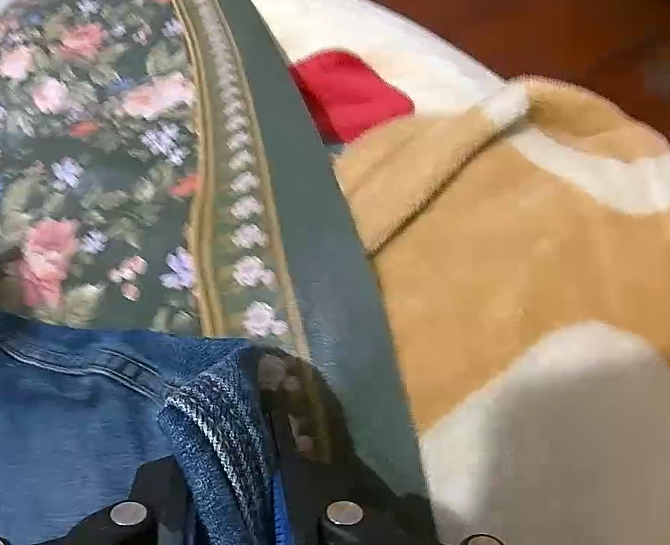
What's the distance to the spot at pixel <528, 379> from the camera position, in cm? 10.8 cm.
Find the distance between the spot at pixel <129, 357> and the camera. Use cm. 15.8 cm.
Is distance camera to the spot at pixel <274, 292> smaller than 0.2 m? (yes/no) Yes.
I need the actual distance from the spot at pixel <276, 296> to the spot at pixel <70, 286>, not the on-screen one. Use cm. 11.5 cm.
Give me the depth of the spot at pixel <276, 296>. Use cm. 15.0 cm.
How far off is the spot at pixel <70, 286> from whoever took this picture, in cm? 19.3 cm.
